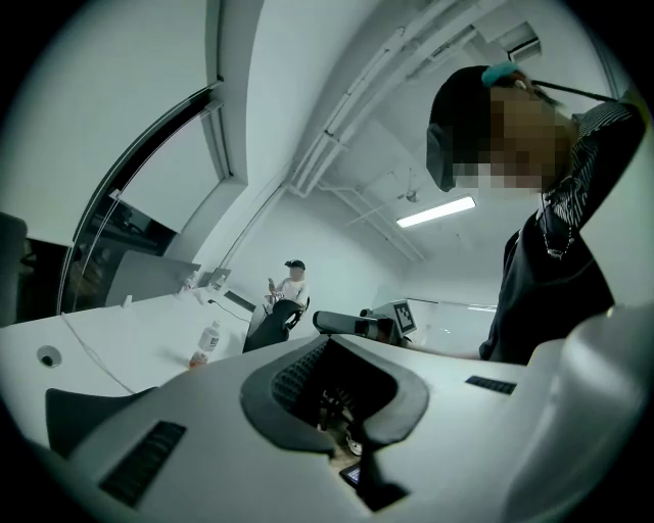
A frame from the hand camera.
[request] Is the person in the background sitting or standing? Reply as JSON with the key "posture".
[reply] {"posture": "sitting"}
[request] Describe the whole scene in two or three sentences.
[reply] This is a wide fisheye view of a pale room with desks and chairs. A person stands close by on the right, while another sits further back near a long table with a bottle and cables on it. Pipes run along the ceiling.
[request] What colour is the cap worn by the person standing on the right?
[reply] Black
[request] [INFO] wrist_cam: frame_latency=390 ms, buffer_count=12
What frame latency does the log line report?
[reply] 390 ms
[request] From where this photo was taken, how far away is the strip light at x=437, y=214? A rough figure will do.
[reply] About 1.8 meters
